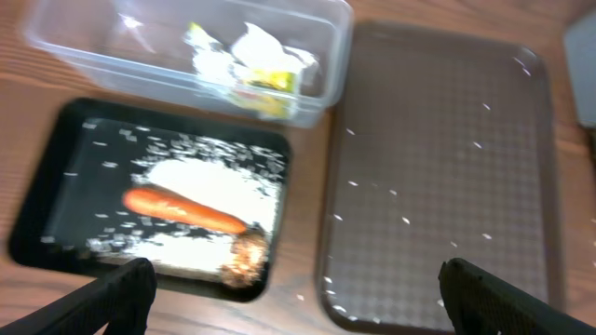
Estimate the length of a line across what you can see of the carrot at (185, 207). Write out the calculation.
Actual size ≈ 2.6 cm
Edge pixels: (182, 222), (187, 199)
Apparent size = √((187 − 182)² + (222 − 199)²) = 24 px
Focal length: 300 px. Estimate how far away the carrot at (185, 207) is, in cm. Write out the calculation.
Depth = focal length × actual size / apparent size = 300 × 2.6 / 24 = 32.5 cm
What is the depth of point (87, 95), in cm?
38.6
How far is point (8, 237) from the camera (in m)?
0.32
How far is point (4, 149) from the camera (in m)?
0.36
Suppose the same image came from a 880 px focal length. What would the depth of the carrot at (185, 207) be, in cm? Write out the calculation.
Depth = focal length × actual size / apparent size = 880 × 2.6 / 24 = 95.3 cm
